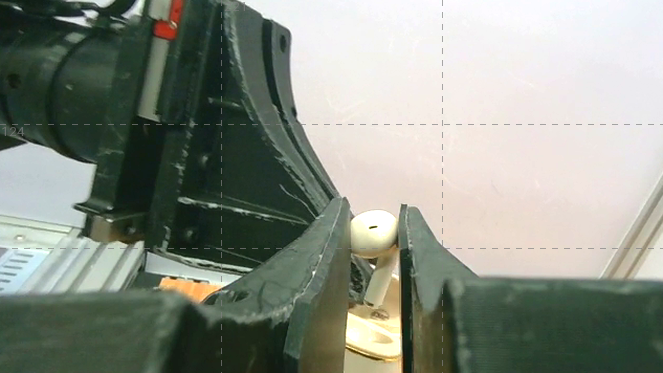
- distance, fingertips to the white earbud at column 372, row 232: 1.2 centimeters
